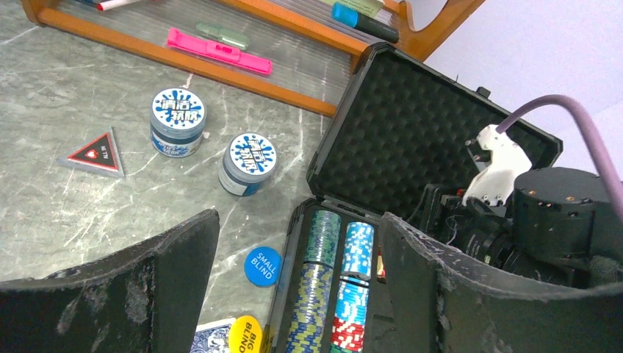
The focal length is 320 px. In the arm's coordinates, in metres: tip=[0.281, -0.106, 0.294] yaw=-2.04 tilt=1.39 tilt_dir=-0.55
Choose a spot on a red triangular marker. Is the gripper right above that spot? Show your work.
Red triangular marker: at (94, 153)
Spot straight below the gripper: (203, 292)
Error right in the image ≈ -0.155 m
Error up in the image ≈ 0.147 m
Image right, in the arm's axes = (cos(yaw), sin(yaw)) = (cos(-2.04), sin(-2.04)) = (-0.452, -0.892)
Image up, in the arm's axes = (-sin(yaw), cos(yaw)) = (0.892, -0.452)
Move = error right * image right + error up * image up = -0.155 * (-0.452, -0.892) + 0.147 * (0.892, -0.452) = (0.201, 0.072) m
Target = tip + move = (0.281, -0.106) + (0.201, 0.072) = (0.482, -0.034) m
Length of the move = sqrt(0.201^2 + 0.072^2) = 0.214 m
Lined up (within 0.02 m)? 0.214 >= 0.02, so no
